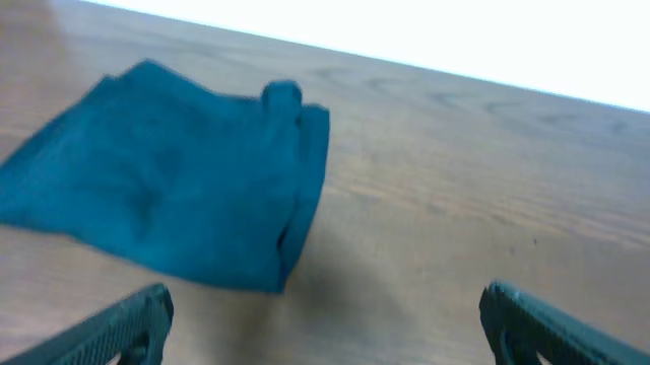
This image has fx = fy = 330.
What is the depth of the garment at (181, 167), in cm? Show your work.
Physical span ≈ 31.6 cm
Opposite edges: (34, 135), (318, 197)
Apparent span = √((318 − 34)² + (197 − 135)²) = 291 px
Distance = focal length × physical span / apparent span = 330 × 31.6 / 291 = 35.8 cm
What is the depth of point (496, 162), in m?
0.465
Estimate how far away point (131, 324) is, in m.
0.076
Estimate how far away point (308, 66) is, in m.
0.556
